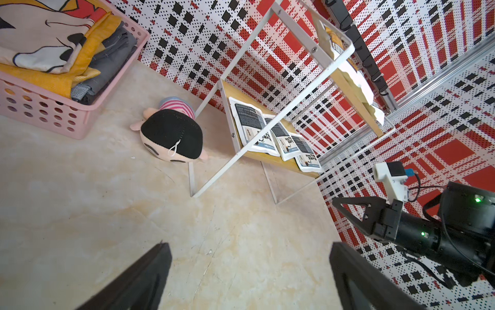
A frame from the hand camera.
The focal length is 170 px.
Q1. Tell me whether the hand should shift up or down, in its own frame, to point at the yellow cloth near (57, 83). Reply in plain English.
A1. To aim directly at the yellow cloth near (57, 83), the end effector must shift, in its own frame, up.

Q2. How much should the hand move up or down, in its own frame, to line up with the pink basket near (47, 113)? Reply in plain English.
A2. In tool coordinates, the vertical delta from the gripper's pointing axis to the pink basket near (47, 113) is 0.025 metres up.

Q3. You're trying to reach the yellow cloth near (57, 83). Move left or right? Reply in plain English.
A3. Relative to the end effector, the yellow cloth near (57, 83) falls on the left.

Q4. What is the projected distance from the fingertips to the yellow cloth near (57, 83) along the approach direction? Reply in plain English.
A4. The axial distance from the jaws to the yellow cloth near (57, 83) is 0.186 metres.

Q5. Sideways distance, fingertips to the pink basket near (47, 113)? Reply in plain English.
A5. The arm's lateral step to align the jaws with the pink basket near (47, 113) is 0.282 metres left.

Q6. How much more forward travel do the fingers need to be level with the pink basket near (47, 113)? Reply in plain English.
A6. Projected onto the approach axis, the distance from the fingertips to the pink basket near (47, 113) comes to 0.177 metres.

